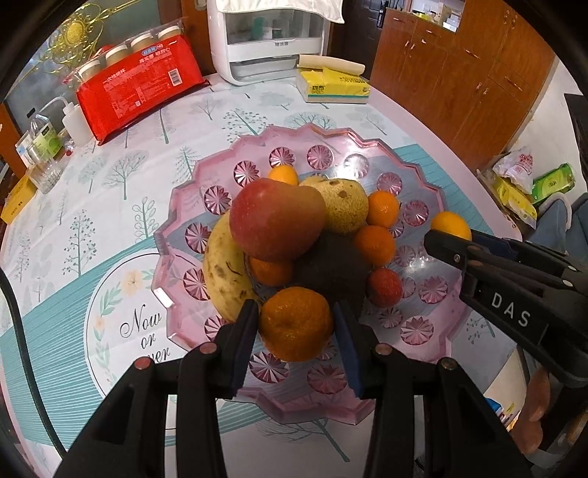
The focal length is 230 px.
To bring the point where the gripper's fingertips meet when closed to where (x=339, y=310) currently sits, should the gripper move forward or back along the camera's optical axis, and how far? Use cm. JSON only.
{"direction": "back", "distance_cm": 2.5}

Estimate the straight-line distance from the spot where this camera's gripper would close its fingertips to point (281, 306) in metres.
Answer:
0.024

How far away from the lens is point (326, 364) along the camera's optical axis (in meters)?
0.153

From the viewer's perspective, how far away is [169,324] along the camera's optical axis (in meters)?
0.128

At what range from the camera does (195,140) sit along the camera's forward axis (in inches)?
12.34

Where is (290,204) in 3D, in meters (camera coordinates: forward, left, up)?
(0.142, 0.002, 0.028)

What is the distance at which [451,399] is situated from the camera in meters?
0.046

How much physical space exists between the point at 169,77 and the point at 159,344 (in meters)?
0.511

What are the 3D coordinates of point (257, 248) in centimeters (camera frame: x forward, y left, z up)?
(14.6, 2.3, 0.1)

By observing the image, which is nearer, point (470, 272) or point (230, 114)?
point (470, 272)

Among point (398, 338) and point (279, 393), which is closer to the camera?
point (279, 393)

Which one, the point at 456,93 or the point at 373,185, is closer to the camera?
the point at 373,185

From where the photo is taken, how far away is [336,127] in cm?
34.0

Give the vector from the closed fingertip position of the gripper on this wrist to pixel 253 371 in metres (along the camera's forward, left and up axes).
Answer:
(0.004, 0.026, -0.047)

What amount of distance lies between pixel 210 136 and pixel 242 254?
252mm

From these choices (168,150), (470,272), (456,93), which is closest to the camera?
(470,272)

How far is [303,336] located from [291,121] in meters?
0.354

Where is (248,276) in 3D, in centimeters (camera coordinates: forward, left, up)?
(17.1, 3.4, -2.1)

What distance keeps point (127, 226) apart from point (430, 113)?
200.8 cm

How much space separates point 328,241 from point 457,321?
126 mm

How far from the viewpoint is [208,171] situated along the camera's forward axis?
0.642 ft

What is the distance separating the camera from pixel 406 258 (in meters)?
0.208

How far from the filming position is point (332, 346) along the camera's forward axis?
0.556ft

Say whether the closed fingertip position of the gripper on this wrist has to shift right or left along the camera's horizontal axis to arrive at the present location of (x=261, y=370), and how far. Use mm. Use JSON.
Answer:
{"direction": "left", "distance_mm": 21}

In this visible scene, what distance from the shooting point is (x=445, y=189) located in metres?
0.294

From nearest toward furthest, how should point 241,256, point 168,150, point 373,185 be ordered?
point 241,256
point 373,185
point 168,150

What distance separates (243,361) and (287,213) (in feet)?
0.302
